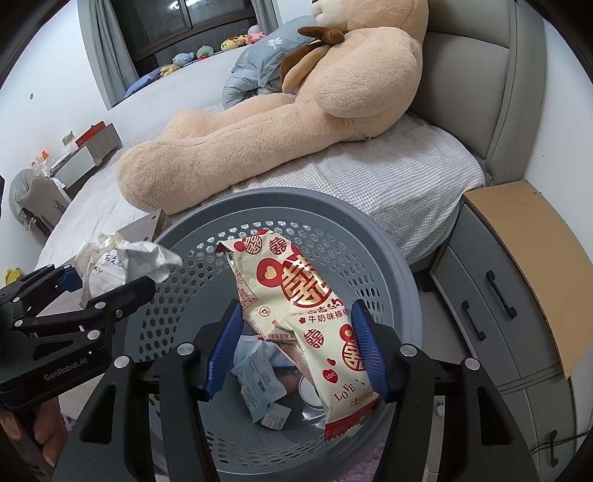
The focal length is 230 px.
Query: camera to point (208, 302) longer than camera to point (149, 370)? Answer yes or no.
Result: yes
Query: Point (202, 207) from point (202, 385), distance in centimetres?
Result: roughly 20.4cm
Query: Work out how far point (484, 207) is from the camera's viewpoint. I need it in centimetres.
Result: roughly 37.8cm
Query: What depth would a depth sensor at the camera report for point (369, 186) in centimetres?
Result: roughly 42.3cm
Query: checking depth order, point (241, 279) or point (202, 385) nearer the camera?
Result: point (202, 385)
Query: How far into the scene is point (202, 207), counting from the camera in centimetres?
Result: roughly 22.7cm
